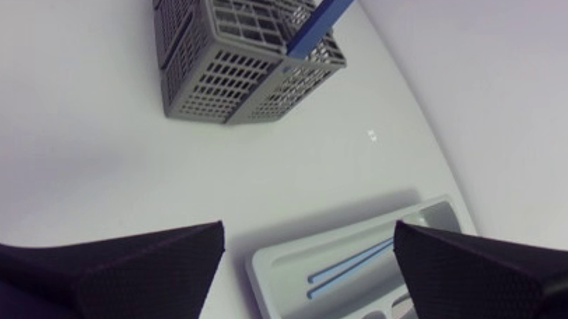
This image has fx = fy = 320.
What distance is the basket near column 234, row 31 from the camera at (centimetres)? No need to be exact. roughly 22 centimetres
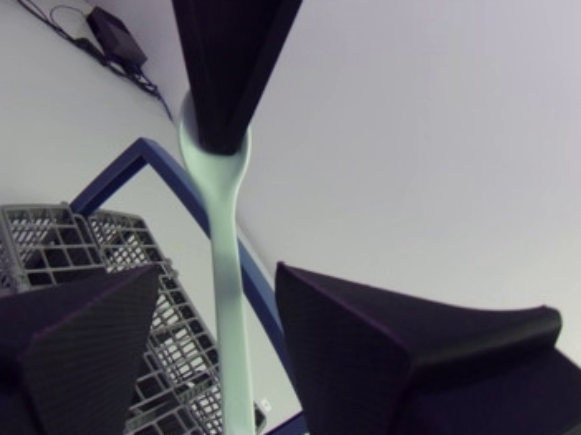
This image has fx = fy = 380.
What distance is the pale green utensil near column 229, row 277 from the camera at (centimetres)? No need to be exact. roughly 12 centimetres
